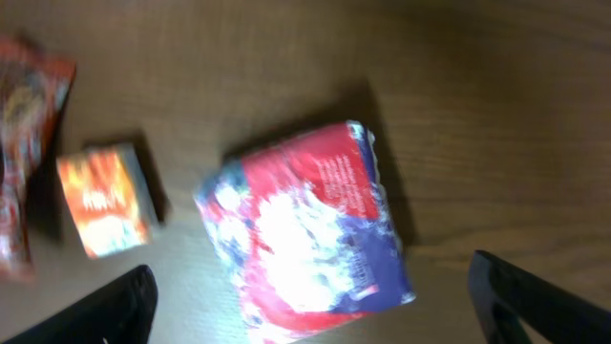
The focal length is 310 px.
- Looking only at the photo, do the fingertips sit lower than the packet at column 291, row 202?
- yes
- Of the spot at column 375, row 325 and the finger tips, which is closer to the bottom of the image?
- the spot at column 375, row 325
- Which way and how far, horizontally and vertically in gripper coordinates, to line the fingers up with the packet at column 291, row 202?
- left by 8 millimeters; down by 30 millimeters
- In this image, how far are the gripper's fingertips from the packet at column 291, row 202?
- ~105 millimeters
